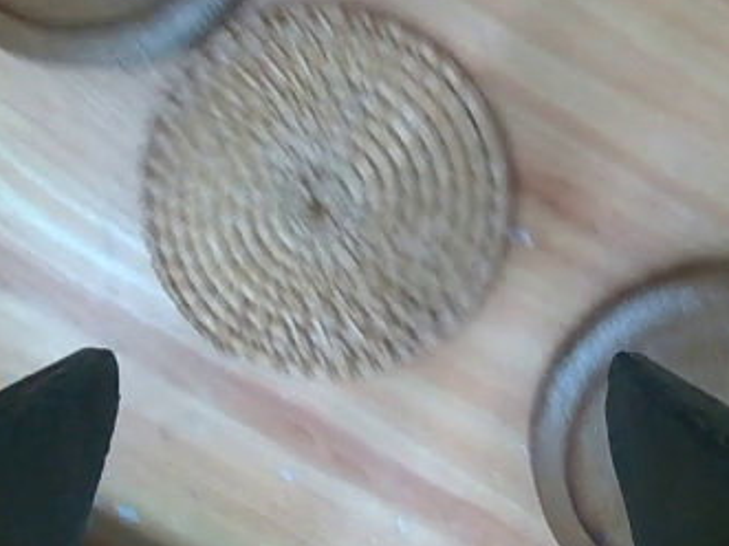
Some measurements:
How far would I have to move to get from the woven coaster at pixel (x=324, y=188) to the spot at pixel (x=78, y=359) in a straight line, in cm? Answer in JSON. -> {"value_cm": 12.1}
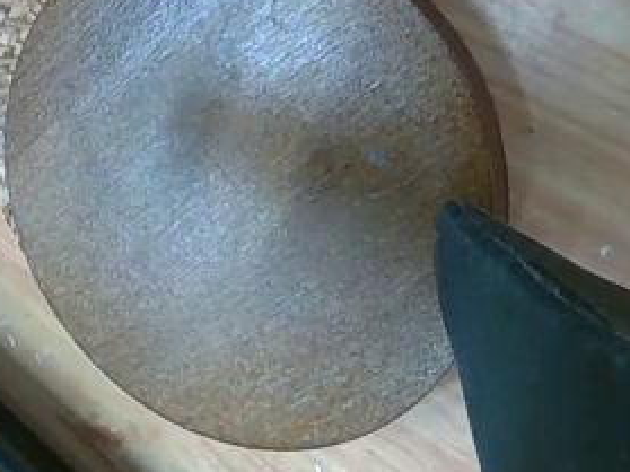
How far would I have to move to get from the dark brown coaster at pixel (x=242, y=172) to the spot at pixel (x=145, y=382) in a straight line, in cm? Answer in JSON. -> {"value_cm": 5.6}
